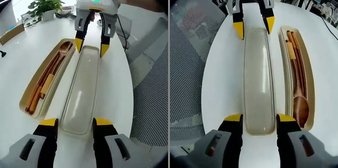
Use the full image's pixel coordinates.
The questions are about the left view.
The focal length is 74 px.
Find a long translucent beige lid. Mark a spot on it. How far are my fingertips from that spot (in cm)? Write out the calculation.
Where the fingertips would meet: at (76, 113), depth ≈ 12.4 cm
Long translucent beige lid: at (80, 92), depth ≈ 14.5 cm
Forward = object depth − fingertip depth = 14.5 − 12.4 = 2.1 cm
Right of the fingertips ≈ 0.9 cm
Down from the fingertips ≈ -3.4 cm
Straight-line distance = √(forward² + right² + down²) = √(2.1² + 0.9² + (-3.4)²) = 4.1 cm
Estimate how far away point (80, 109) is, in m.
0.129
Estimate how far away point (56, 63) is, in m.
0.168
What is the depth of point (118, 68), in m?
0.181
